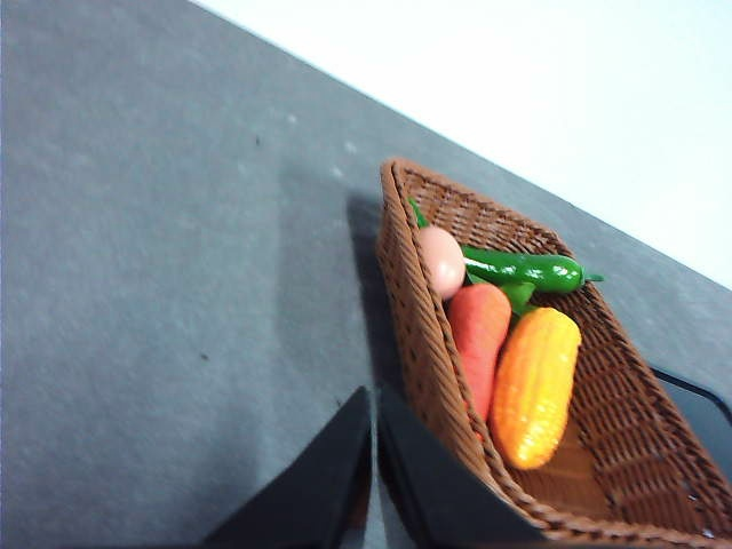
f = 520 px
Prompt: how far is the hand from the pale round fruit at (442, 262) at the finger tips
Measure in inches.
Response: 9.5 in

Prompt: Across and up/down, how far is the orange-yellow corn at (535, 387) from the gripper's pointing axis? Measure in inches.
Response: Right: 3.5 in, down: 3.5 in

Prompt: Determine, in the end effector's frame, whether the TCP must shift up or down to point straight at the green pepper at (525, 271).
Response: Down

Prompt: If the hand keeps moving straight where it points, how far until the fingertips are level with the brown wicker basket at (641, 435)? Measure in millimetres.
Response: 174 mm

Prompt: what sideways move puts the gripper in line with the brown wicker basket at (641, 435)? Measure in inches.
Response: Right: 6.7 in

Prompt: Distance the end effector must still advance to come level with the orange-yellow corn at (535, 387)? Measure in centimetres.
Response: 14.6 cm

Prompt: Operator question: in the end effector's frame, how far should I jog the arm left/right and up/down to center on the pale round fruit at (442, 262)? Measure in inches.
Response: Right: 1.8 in, down: 1.8 in

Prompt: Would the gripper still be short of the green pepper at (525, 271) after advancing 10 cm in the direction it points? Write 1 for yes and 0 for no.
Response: 1

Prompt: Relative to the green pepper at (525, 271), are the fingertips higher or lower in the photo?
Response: Lower

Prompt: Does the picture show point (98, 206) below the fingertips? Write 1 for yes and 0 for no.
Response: 0

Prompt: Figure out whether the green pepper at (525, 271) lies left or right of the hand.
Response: Right

